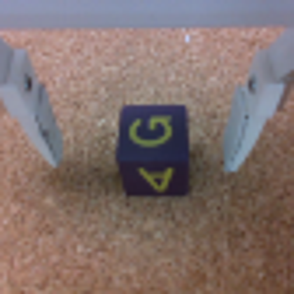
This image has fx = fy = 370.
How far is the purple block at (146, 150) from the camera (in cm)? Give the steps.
Real size ≈ 3.3 cm
Opposite edges: (117, 150), (187, 150)
Apparent size = 187 − 117 = 70 px
Depth = focal length × real size / apparent size = 370 × 3.3 / 70 = 17.4 cm
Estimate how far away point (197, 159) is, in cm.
22.4
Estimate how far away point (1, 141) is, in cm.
23.9
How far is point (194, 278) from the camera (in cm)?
18.8
